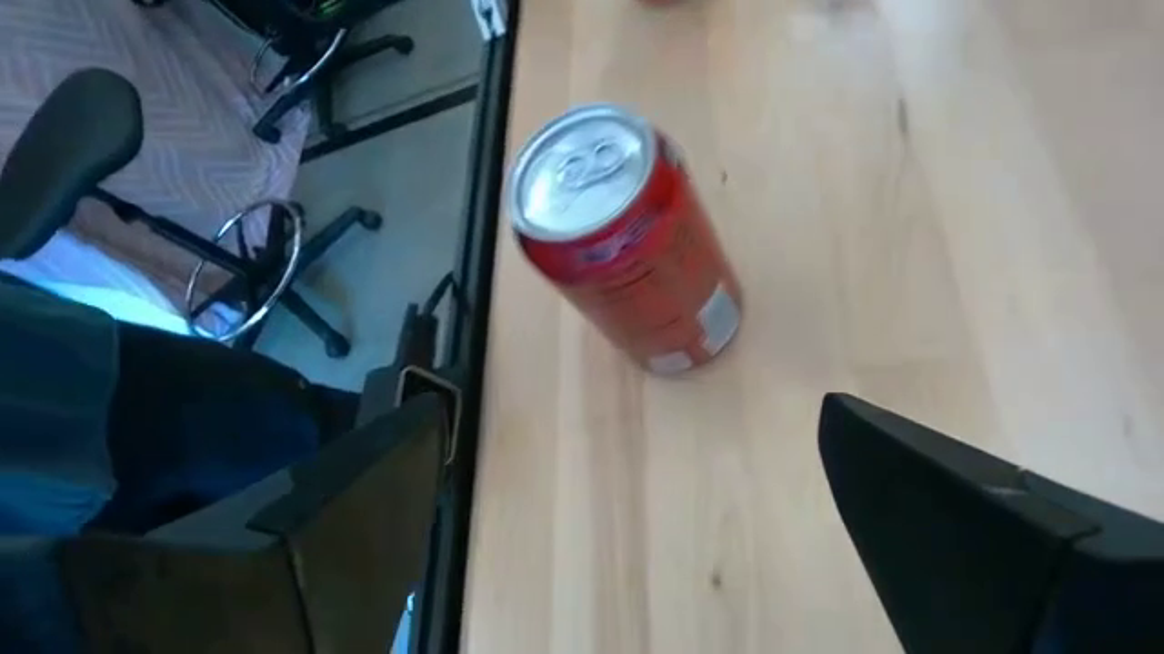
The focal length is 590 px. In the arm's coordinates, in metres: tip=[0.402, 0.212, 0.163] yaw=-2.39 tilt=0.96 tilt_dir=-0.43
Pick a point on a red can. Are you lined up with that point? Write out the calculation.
Red can: pixel (612, 226)
Spot straight below the gripper: (796, 544)
Gap right in the picture: about -0.020 m
Gap up in the picture: about 0.078 m
Picture right, in the arm's axes = (cos(yaw), sin(yaw)) = (cos(-2.39), sin(-2.39)) = (-0.731, -0.683)
Picture up, in the arm's axes = (-sin(yaw), cos(yaw)) = (0.683, -0.731)
Move = gap right * picture right + gap up * picture up = -0.020 * (-0.731, -0.683) + 0.078 * (0.683, -0.731) = (0.068, -0.043) m
Target = tip + move = (0.402, 0.212) + (0.068, -0.043) = (0.470, 0.169) m
Distance to move = sqrt(0.068^2 + (-0.043)^2) = 0.080 m
Lined up (within 0.02 m)? 0.080 >= 0.02, so no
